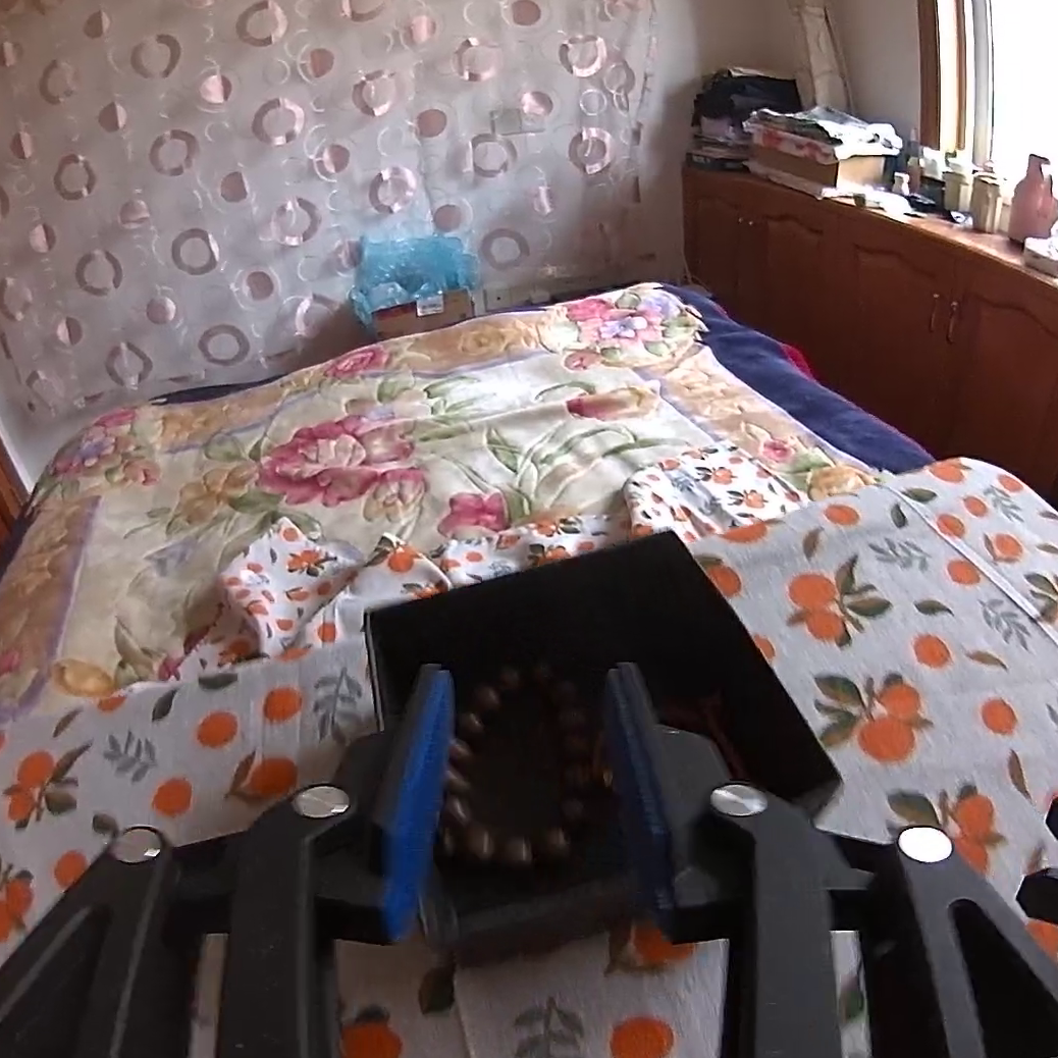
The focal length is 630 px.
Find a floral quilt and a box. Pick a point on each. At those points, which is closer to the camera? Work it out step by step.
Floral quilt: pixel (488, 424), depth ≈ 100.8 cm
Box: pixel (398, 318), depth ≈ 169.3 cm
Compare the depths: 100.8 < 169.3
Closer: floral quilt
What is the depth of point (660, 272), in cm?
206.3
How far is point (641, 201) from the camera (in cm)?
188.4
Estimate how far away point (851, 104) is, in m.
1.481
